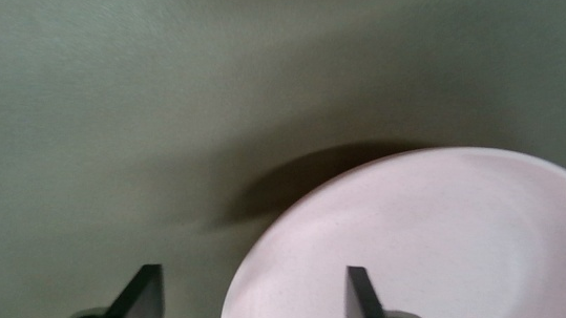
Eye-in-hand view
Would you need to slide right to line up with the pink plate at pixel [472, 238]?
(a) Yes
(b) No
a
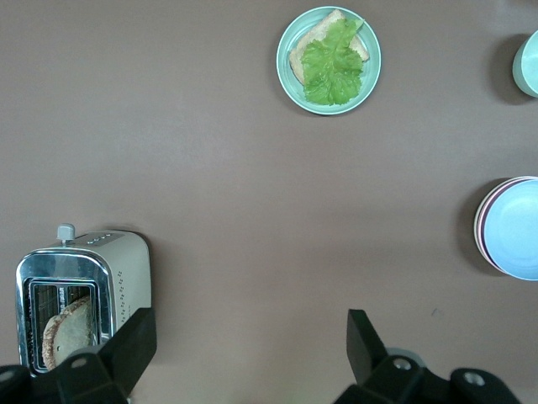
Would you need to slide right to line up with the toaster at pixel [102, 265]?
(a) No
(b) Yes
a
